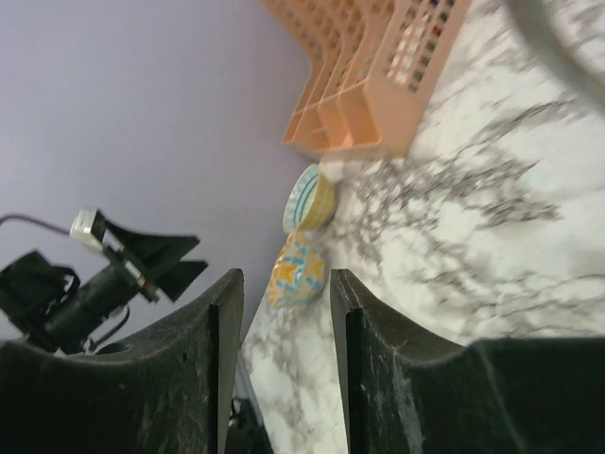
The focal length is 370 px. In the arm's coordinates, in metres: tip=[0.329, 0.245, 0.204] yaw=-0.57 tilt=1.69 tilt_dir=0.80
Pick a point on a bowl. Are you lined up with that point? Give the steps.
Bowl: at (312, 217)
Going straight down, the gripper lands at: (576, 394)
Offset right in the picture ~ -0.183 m
Offset up in the picture ~ 0.359 m
Picture right, in the arm's axes = (cos(yaw), sin(yaw)) = (cos(-0.57), sin(-0.57)) = (0.842, -0.540)
Picture up, in the arm's axes = (-sin(yaw), cos(yaw)) = (0.540, 0.842)
Move = offset right * picture right + offset up * picture up = -0.183 * (0.842, -0.540) + 0.359 * (0.540, 0.842) = (0.040, 0.401) m
New position = tip + move = (0.329, 0.245) + (0.040, 0.401) = (0.369, 0.646) m
Length of the move = sqrt(0.040**2 + 0.401**2) = 0.403 m
Lined up (within 0.02 m)? 0.403 >= 0.02, so no
